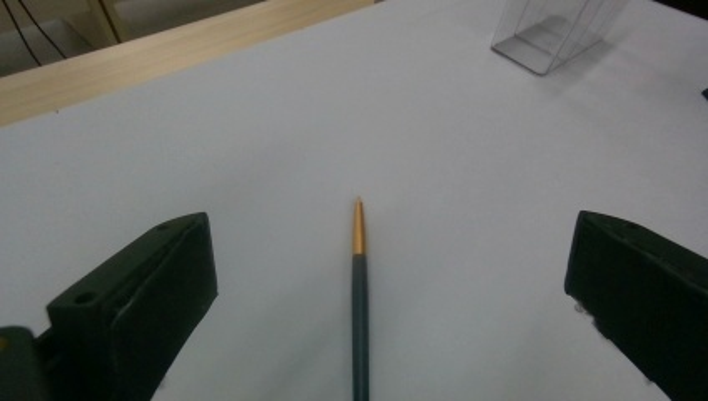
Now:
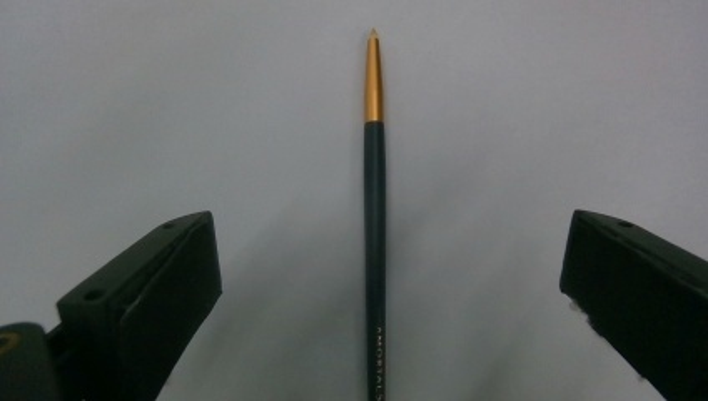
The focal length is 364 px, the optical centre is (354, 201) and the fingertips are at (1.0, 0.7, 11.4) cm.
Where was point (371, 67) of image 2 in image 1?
[356, 219]
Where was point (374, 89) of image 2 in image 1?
[359, 233]
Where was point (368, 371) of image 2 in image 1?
out of view
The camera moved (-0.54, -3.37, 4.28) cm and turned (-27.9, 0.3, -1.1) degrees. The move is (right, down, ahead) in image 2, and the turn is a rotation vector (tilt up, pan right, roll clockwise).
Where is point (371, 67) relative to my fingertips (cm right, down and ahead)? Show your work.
Same point in image 1: (356, 219)
Lens distortion: small
With the camera's turn undone = (356, 219) rotated by (27.9, -0.3, 1.1) degrees = (356, 31)
Disparity in y = 31 - 67 = -36 px
Pixels from centre = 31 - 201 = -170 px
Depth = (focal length * move down - pixels from centre * move ahead) / disparity = (364 * (-3.37) - (-170) * 4.28) / (-36) = (-1226.68 - (-727.6)) / (-36) = -499.08 / (-36) = 13.9 cm
Right of the camera = (x - centre x) * depth / focal length = (371 - 354) * 13.9 / 364 = 0.6 cm
Down from the camera = (y - centre y) * depth / focal length = (67 - 201) * 13.9 / 364 = -5.1 cm
Offset = (right, down, depth) - fingertips = (0.6, -5.1, 13.9) - (1.0, 0.7, 11.4) = (-0.4, -5.8, 2.5) cm
Between the fingers? no
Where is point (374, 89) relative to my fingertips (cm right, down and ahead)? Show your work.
Same point in image 1: (359, 233)
Lens distortion: small
With the camera's turn undone = (359, 233) rotated by (27.9, -0.3, 1.1) degrees = (359, 48)
Disparity in y = 48 - 89 = -41 px
Pixels from centre = 48 - 201 = -153 px
Depth = (focal length * move down - pixels from centre * move ahead) / disparity = (364 * (-3.37) - (-153) * 4.28) / (-41) = (-1226.68 - (-654.84)) / (-41) = -571.84 / (-41) = 13.9 cm
Right of the camera = (x - centre x) * depth / focal length = (374 - 354) * 13.9 / 364 = 0.8 cm
Down from the camera = (y - centre y) * depth / focal length = (89 - 201) * 13.9 / 364 = -4.3 cm
Offset = (right, down, depth) - fingertips = (0.8, -4.3, 13.9) - (1.0, 0.7, 11.4) = (-0.2, -5.0, 2.5) cm
Between the fingers? no
